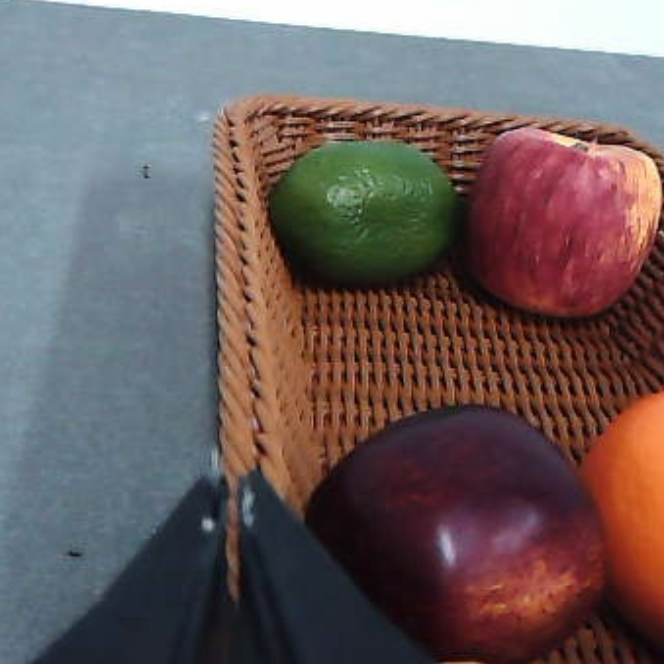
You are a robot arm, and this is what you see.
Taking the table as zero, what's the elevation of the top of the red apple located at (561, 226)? 8.1cm.
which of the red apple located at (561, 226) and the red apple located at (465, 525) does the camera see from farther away The red apple located at (561, 226).
